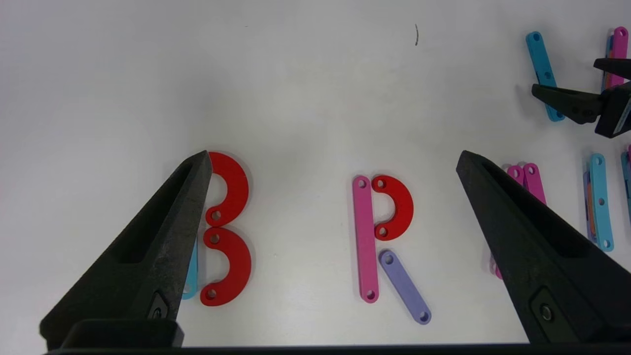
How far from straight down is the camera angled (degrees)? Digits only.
13
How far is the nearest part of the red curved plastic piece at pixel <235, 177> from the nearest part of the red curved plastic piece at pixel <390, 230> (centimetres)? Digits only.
13
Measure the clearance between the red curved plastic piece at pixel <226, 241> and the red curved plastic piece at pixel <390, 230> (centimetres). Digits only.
13
